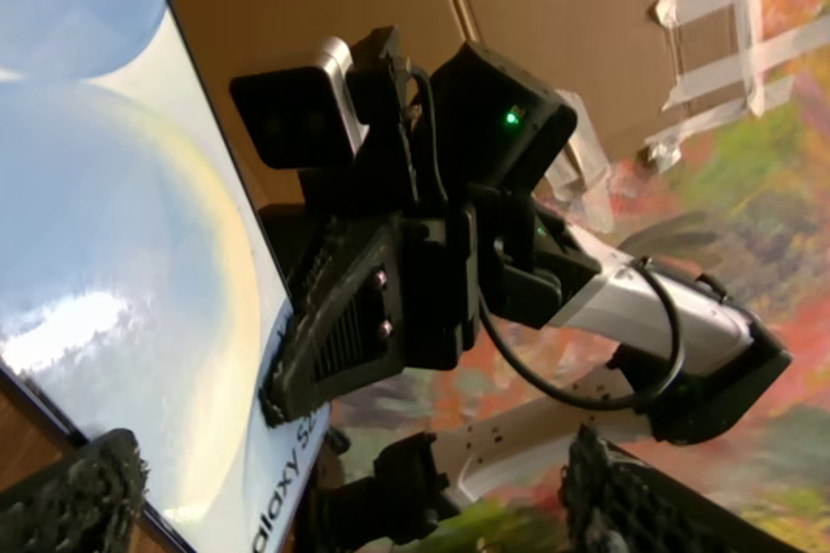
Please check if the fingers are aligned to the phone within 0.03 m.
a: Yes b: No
b
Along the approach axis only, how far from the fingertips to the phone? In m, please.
0.007 m
